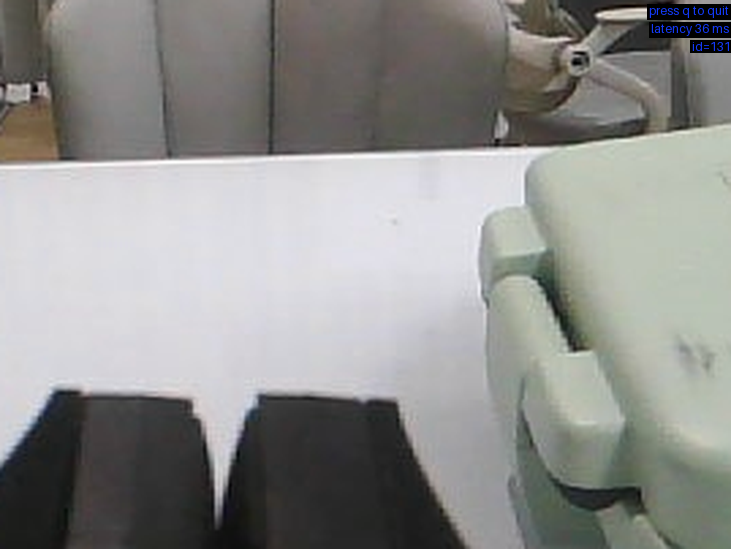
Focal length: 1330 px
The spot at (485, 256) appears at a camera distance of 53.0 cm.
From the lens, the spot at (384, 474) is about 10.3 cm away.
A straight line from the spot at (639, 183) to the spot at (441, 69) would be 88.6 cm long.
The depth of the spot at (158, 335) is 65.5 cm.
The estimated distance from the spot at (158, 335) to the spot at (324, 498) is 56.5 cm.
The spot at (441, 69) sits 139.4 cm from the camera.
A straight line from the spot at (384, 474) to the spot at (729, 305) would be 34.5 cm long.
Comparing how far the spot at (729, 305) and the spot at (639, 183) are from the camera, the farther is the spot at (639, 183).
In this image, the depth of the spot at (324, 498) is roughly 9.8 cm.
